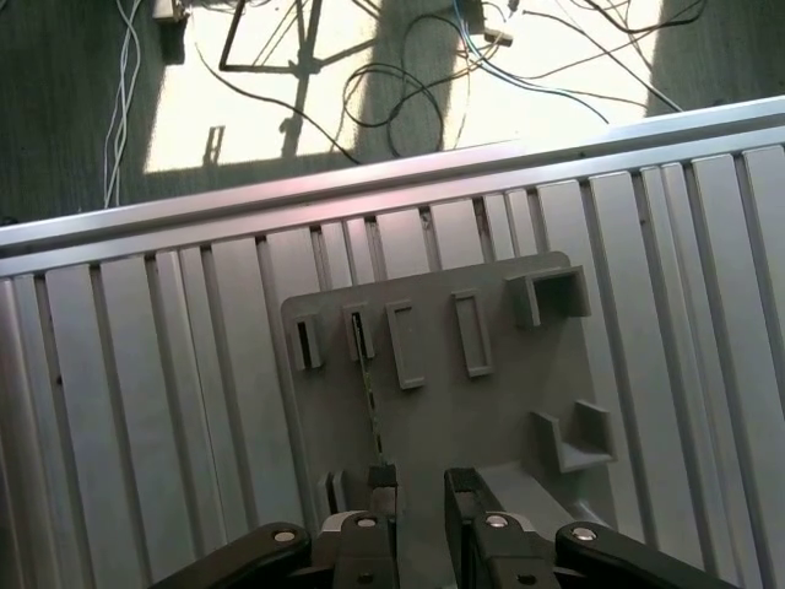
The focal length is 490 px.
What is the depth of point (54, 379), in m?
0.343
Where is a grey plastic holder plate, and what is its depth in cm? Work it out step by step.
Pixel: (461, 377)
Edge pixels: (304, 451), (574, 405)
Span in pixels = sqrt((574 - 304)^2 + (451 - 405)^2) = 274 px
Actual span: about 19.1 cm
Distance = focal length * actual span / span in pixels = 490 * 19.1 / 274 = 34.2 cm
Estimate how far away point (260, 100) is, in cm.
118.9
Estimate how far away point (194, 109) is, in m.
1.185
